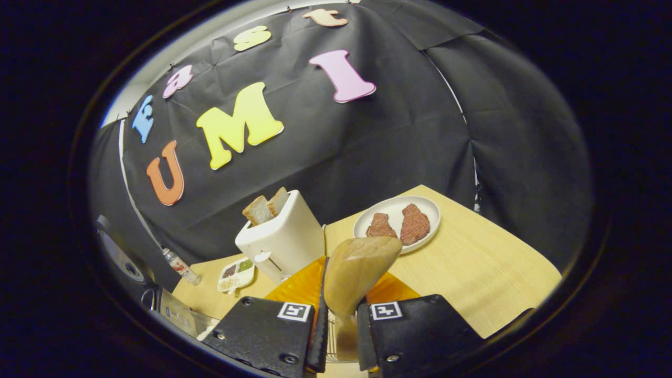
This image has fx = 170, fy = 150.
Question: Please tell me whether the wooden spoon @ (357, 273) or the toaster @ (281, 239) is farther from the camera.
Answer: The toaster, by depth.

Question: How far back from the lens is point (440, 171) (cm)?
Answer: Looks like 60.8 centimetres.

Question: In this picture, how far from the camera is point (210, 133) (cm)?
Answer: Roughly 51.4 centimetres from the viewpoint.

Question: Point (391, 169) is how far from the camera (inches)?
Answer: 23.4 inches from the camera.

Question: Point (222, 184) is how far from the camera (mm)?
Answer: It's 562 millimetres away.

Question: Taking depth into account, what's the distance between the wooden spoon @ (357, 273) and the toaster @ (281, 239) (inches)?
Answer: Around 8.3 inches, point to point.

